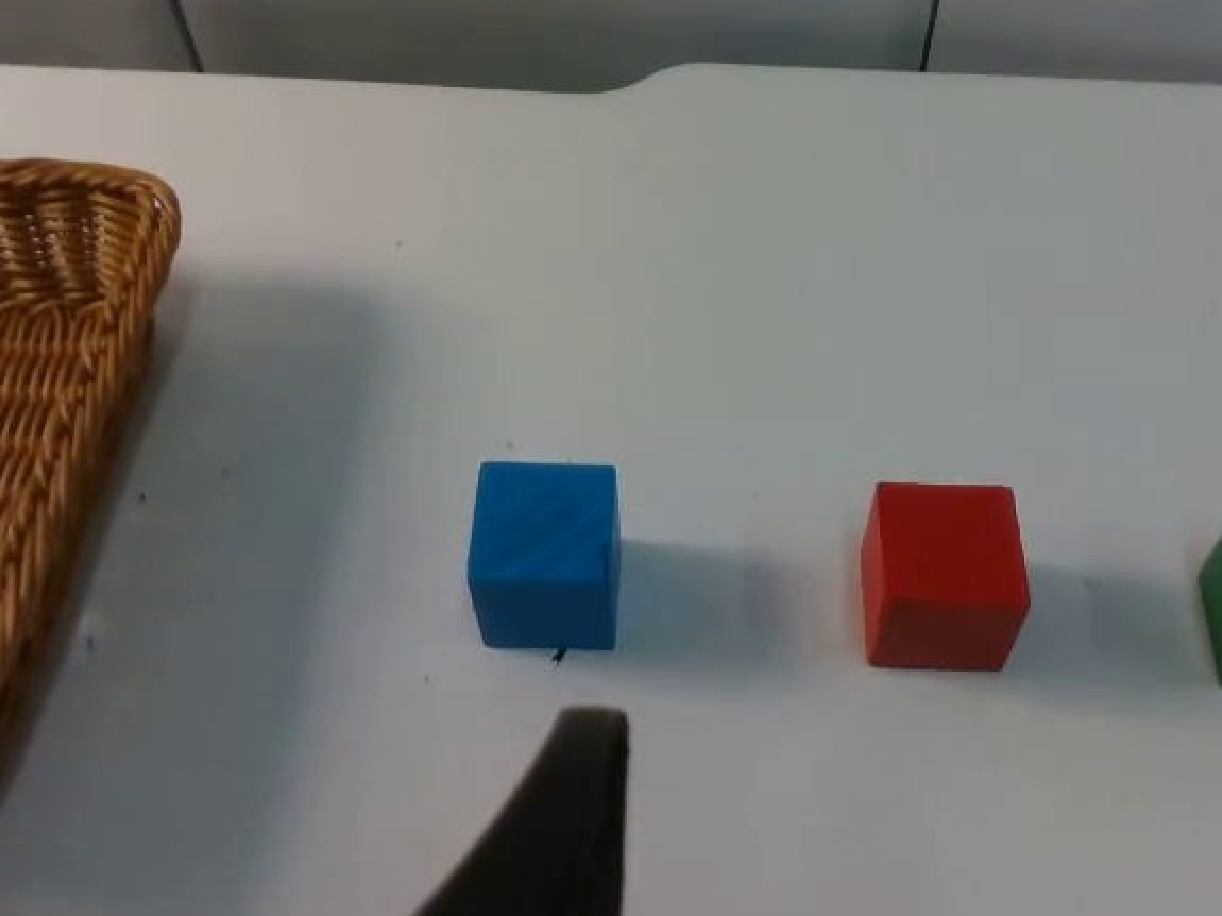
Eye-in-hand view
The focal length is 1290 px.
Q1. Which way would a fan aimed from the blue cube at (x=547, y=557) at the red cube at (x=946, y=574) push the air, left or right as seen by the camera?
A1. right

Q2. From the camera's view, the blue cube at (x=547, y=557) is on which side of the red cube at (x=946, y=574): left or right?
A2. left

